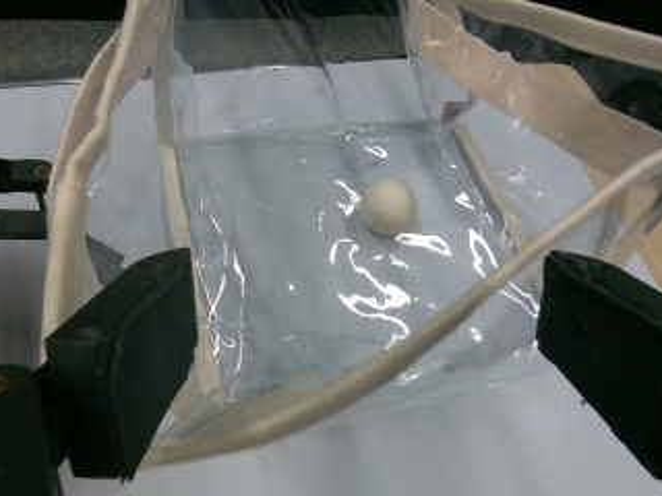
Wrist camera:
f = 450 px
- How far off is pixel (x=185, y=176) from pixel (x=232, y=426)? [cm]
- The distance is about 25.3 centimeters.
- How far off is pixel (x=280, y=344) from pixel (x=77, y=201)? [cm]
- The distance is about 18.1 centimeters.
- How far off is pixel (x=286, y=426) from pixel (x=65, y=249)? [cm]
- The distance is about 7.2 centimeters.
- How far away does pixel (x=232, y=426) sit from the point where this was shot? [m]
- Looks like 0.103 meters.
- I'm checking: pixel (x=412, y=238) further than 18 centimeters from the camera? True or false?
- True.
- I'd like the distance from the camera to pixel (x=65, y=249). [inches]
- Close to 4.5 inches.
